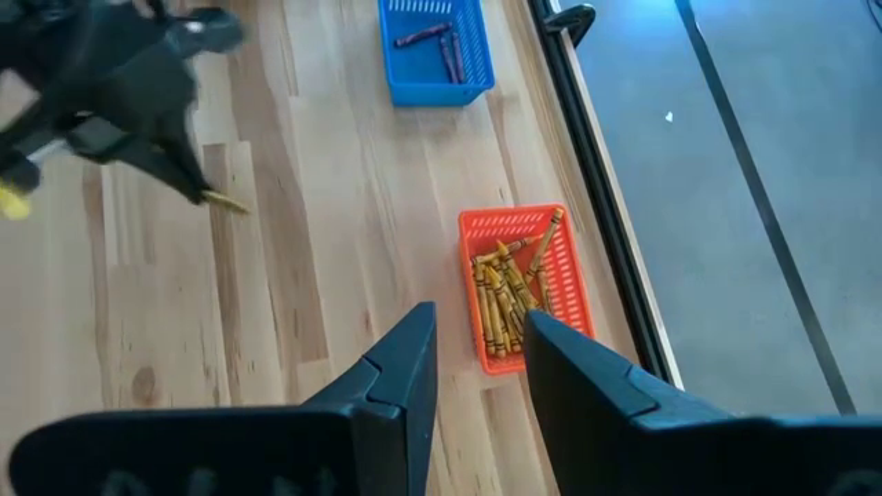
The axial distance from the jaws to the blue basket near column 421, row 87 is thirty-nine centimetres.
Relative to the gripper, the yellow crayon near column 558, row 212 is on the right.
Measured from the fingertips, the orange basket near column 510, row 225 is thirty-five centimetres away.
